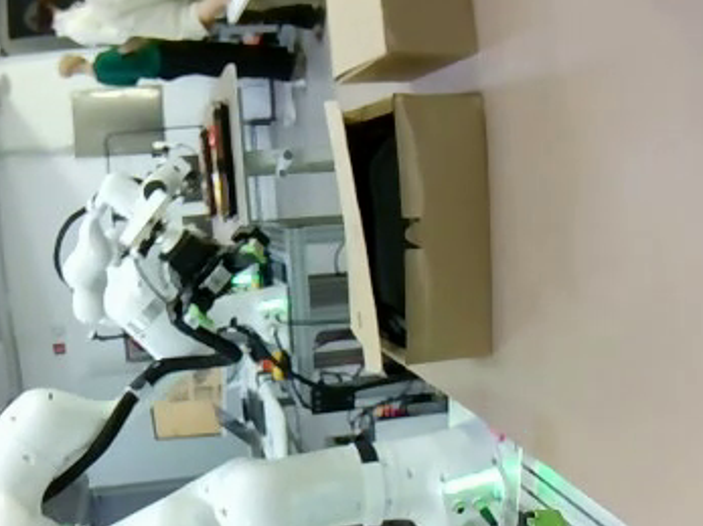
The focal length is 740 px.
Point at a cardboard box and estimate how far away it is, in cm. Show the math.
Position in the image: (432, 233)
Edge pixels: (403, 93), (434, 360)
Size in the image = sqrt((434 - 403)**2 + (360 - 93)**2) = 269 px
Actual size ~ 23.9 cm
Distance = focal length * actual size / size in the image = 740 * 23.9 / 269 = 65.7 cm
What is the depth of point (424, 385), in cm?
266.7
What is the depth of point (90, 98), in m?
5.33
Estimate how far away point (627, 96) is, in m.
0.41
